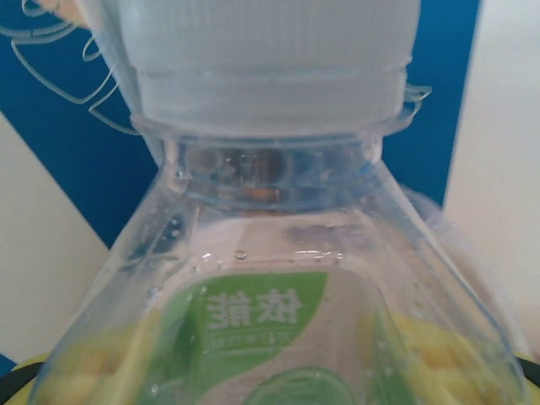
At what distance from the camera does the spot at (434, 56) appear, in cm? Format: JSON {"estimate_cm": 23.5}
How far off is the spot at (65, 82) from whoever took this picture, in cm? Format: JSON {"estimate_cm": 26.1}
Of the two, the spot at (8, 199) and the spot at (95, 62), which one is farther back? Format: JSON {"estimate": "spot at (95, 62)"}
